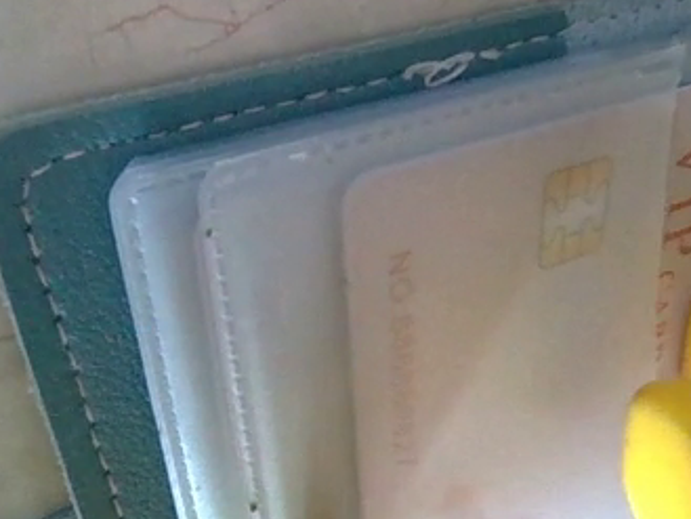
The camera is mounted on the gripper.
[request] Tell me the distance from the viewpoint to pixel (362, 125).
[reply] Approximately 7.3 centimeters.
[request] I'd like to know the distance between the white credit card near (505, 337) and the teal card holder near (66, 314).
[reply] The distance is about 4.6 centimeters.
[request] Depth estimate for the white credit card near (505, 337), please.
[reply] I'd say 9.0 centimeters.
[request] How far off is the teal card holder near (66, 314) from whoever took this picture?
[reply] It's roughly 7.1 centimeters from the lens.
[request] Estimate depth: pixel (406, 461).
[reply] Roughly 9.0 centimeters from the viewpoint.
